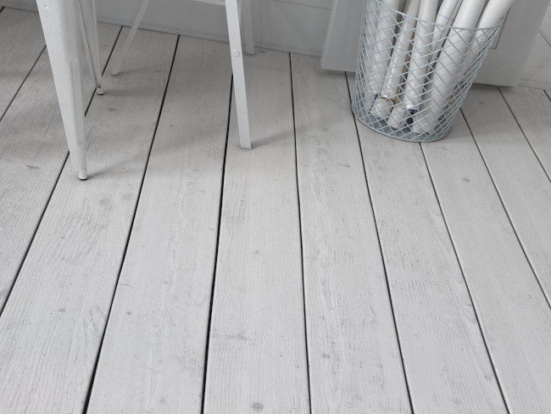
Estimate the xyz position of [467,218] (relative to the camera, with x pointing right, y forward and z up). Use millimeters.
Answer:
(453, 1756, -27)

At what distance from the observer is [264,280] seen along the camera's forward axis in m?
1.46

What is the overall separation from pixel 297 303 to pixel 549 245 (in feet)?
2.20

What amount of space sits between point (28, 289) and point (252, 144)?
711 mm

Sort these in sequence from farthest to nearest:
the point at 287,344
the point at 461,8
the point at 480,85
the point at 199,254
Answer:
the point at 480,85, the point at 461,8, the point at 199,254, the point at 287,344

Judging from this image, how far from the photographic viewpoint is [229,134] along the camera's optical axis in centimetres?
189

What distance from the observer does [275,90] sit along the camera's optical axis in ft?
7.01

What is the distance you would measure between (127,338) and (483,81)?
1.55m

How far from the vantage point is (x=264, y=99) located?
2.08m

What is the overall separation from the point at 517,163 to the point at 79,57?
118 centimetres

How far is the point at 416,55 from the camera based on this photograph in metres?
1.94

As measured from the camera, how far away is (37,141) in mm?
1722

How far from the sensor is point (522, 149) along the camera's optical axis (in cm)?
209

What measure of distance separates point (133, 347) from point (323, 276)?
0.41 meters

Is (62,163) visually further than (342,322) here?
Yes

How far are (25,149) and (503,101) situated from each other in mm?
1450

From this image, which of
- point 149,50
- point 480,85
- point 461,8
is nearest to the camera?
point 461,8

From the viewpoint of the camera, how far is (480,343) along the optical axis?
55.5 inches

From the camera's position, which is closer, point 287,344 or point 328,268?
point 287,344

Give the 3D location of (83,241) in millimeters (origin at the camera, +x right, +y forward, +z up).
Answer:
(-368, 1466, -65)

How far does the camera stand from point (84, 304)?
1.33 metres

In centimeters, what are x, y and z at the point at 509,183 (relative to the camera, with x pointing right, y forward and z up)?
(61, 192, 6)
